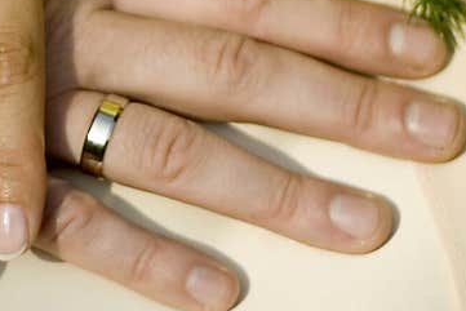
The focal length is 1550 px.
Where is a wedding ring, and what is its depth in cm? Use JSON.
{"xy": [101, 133], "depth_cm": 41.6}
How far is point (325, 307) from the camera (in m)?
0.395
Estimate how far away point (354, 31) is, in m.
0.425
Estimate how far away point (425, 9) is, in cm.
41.5
